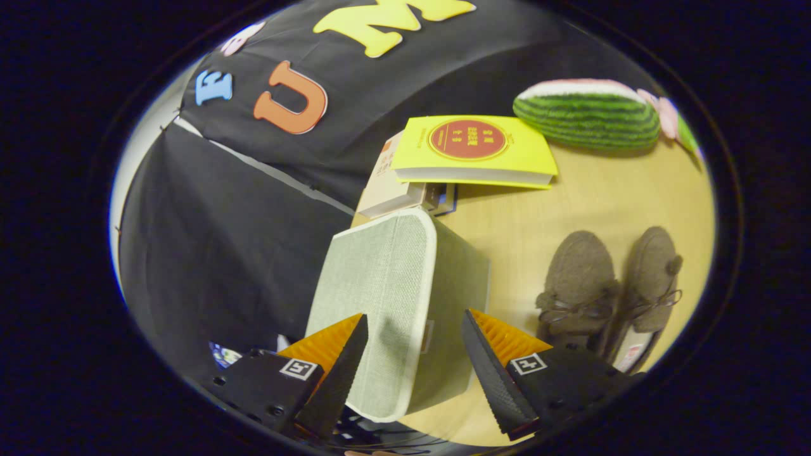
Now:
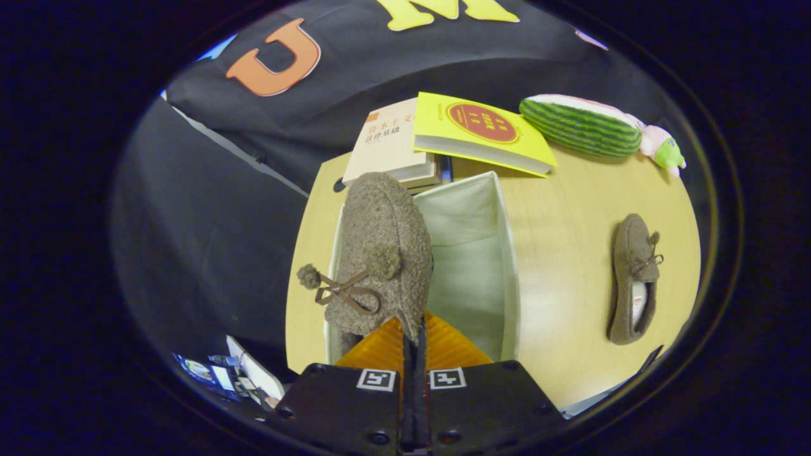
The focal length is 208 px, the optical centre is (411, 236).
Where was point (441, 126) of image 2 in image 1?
[418, 155]
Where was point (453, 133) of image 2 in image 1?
[428, 160]
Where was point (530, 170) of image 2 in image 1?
[527, 182]
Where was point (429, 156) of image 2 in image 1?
[415, 184]
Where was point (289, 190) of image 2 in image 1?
[341, 213]
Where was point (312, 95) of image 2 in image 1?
[336, 131]
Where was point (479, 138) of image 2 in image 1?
[455, 160]
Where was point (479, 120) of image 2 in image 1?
[461, 138]
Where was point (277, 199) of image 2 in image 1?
[331, 220]
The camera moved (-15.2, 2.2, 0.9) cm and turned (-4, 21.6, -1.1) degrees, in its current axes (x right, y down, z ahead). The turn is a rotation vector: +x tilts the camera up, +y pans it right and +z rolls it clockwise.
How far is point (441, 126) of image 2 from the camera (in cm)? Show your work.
In image 1: (418, 155)
Lens distortion: too large to triangulate
Depth by eye ≈ 28.6 cm
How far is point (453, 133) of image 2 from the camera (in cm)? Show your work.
In image 1: (428, 160)
Lens distortion: too large to triangulate
Depth by eye ≈ 28.1 cm
